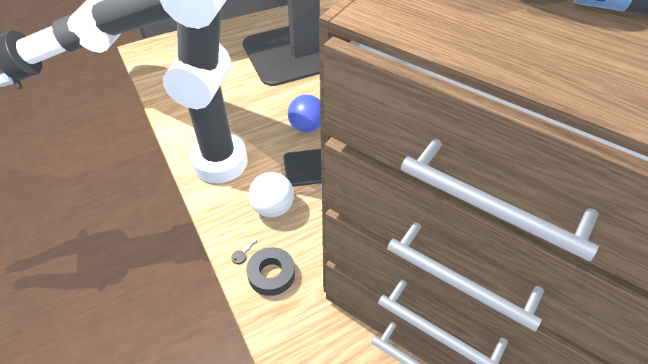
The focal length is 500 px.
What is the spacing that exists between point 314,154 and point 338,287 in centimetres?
28.3

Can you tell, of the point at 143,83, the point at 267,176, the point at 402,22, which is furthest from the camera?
the point at 143,83

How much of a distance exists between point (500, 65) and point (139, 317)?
4.911 feet

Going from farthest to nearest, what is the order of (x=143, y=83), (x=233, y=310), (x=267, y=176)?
(x=143, y=83) > (x=267, y=176) > (x=233, y=310)

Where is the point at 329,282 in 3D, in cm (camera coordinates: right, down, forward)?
(0.7, 12.7, 63.5)

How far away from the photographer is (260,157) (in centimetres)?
85.6

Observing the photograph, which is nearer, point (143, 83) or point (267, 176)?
point (267, 176)

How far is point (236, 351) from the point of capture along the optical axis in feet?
4.890

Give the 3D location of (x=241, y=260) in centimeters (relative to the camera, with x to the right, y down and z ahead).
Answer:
(-11.9, 11.3, 72.4)

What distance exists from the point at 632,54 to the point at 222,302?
56.69 inches

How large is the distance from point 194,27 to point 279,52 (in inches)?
17.60

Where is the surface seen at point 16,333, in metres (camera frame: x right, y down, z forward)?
(-0.938, 0.462, 1.531)

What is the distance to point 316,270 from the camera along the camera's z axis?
0.717 m

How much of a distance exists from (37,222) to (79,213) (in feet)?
0.479

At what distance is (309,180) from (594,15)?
1.681ft

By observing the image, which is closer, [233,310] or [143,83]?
[233,310]

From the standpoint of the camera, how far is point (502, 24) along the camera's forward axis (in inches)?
14.14

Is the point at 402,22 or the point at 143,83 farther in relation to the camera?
the point at 143,83

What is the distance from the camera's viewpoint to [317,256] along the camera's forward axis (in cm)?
73.1

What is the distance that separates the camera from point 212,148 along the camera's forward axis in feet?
2.557

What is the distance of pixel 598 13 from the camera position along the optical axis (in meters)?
0.368

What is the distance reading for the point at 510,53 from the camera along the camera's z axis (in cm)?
33.8

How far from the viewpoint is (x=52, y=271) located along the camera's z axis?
166.7 centimetres
